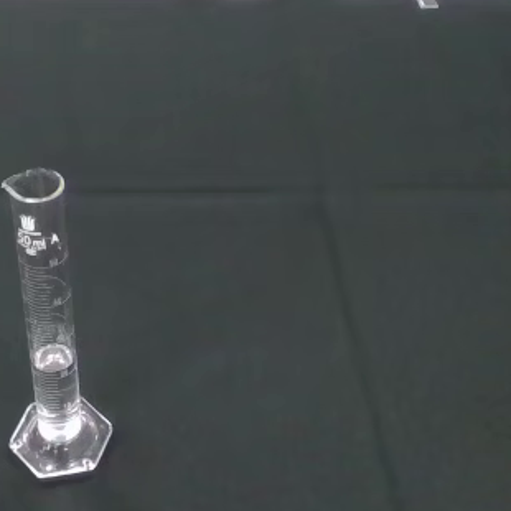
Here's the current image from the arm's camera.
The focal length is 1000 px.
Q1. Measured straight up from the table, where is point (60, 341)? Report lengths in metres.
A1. 0.096 m.

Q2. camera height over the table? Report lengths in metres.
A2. 0.498 m.

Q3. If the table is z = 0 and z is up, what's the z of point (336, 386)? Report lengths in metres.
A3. 0.000 m.

